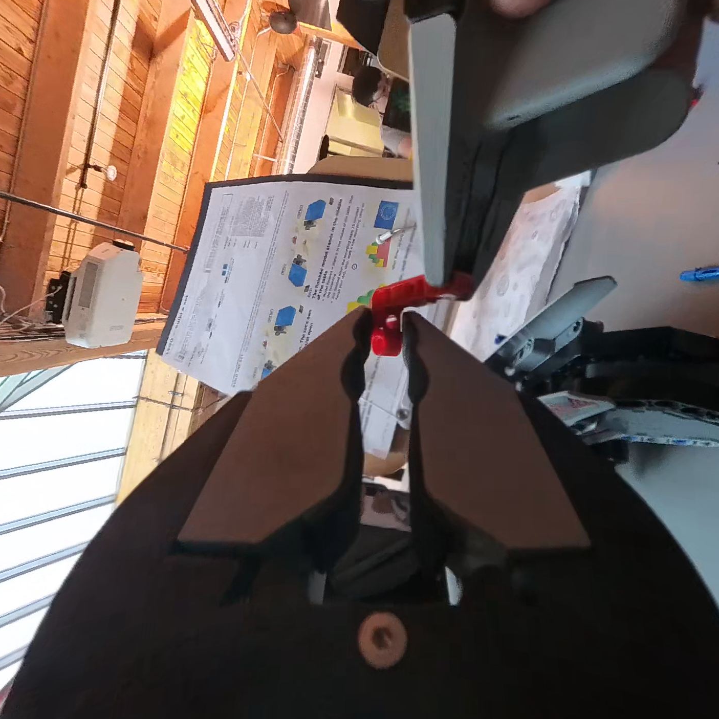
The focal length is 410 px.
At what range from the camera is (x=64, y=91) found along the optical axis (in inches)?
114.96

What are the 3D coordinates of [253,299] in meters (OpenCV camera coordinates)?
(-0.133, -0.077, 0.538)

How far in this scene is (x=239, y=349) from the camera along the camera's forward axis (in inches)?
21.25

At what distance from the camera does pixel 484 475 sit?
74mm

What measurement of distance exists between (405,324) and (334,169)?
1.421 feet

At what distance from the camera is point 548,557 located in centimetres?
6.1

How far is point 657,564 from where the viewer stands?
5.9 centimetres

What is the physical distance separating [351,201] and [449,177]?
39.6 cm

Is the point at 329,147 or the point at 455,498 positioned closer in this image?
the point at 455,498

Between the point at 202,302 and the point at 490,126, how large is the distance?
0.58m

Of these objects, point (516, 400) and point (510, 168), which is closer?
point (516, 400)

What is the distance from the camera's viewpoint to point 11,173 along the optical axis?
3002 millimetres

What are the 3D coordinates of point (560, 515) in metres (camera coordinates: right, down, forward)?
(0.034, 0.026, 0.067)

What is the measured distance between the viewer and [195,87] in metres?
4.82

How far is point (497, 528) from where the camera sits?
6.5 centimetres

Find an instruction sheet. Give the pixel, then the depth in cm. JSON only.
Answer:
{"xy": [300, 265], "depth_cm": 50.1}

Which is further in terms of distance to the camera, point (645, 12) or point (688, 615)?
point (645, 12)

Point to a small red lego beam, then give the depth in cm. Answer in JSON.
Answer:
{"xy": [388, 329], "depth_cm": 13.5}

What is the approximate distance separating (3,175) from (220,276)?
11.195 feet
